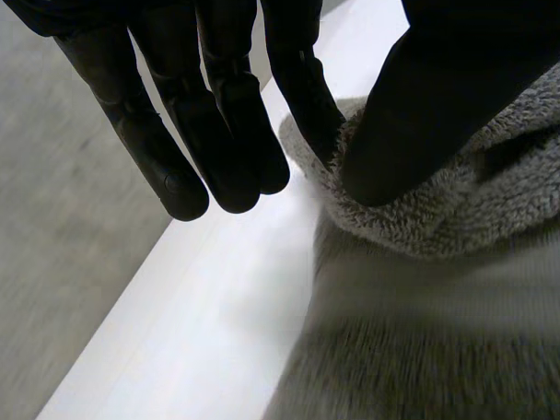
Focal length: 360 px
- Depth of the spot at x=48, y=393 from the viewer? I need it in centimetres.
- 47.5 cm.
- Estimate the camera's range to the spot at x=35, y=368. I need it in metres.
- 0.468 m.
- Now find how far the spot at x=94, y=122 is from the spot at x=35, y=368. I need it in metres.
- 0.347 m.
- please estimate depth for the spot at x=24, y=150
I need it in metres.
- 0.474 m.
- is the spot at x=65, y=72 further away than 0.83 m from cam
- No.
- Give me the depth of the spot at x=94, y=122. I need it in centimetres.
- 53.0 cm.
